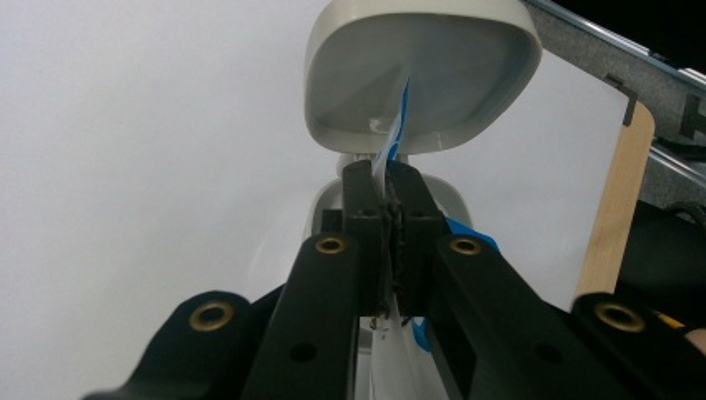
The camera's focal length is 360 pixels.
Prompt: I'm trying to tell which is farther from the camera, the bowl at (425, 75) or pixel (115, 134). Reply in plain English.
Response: Probably pixel (115, 134).

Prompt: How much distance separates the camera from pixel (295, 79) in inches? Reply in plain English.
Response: Roughly 11.3 inches from the viewpoint.

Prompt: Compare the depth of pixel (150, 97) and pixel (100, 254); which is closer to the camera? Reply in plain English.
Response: Pixel (100, 254) is nearer the lens.

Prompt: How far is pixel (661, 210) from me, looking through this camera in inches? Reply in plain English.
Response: Pixel (661, 210) sits about 13.1 inches away.

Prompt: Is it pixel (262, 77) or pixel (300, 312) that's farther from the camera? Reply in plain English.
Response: Farther: pixel (262, 77)

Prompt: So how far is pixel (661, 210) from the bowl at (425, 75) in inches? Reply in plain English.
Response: I'd say 13.4 inches.

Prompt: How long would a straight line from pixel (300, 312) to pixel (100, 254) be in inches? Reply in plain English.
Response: 8.7 inches

